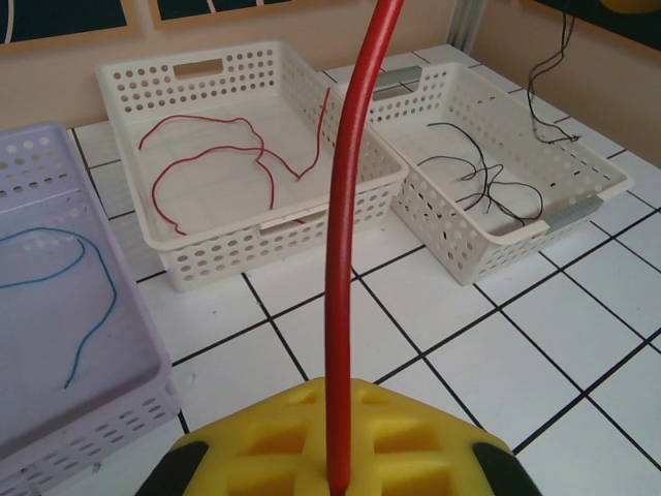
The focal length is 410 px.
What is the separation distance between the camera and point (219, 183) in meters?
0.491

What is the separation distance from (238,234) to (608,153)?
1.850 ft

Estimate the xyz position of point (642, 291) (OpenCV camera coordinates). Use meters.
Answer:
(0.332, 0.044, 0.427)

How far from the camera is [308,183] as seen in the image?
19.71 inches

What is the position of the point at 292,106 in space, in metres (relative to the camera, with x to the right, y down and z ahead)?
(-0.053, -0.212, 0.602)

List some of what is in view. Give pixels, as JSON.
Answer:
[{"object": "red cable", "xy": [346, 258]}]

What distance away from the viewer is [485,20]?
788 millimetres

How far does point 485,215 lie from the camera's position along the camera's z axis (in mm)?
485

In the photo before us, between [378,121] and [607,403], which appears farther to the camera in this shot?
[378,121]

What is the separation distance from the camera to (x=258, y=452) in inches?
2.82

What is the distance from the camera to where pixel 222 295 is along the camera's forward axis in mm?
391

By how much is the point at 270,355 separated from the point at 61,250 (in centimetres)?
24.3

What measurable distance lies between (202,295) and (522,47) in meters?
0.727

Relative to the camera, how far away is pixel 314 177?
20.02 inches

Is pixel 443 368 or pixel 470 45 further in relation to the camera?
pixel 470 45

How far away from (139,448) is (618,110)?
0.795m

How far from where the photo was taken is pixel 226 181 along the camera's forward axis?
49.4cm

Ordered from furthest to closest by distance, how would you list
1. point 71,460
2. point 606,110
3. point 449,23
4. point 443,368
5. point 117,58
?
1. point 449,23
2. point 606,110
3. point 117,58
4. point 443,368
5. point 71,460
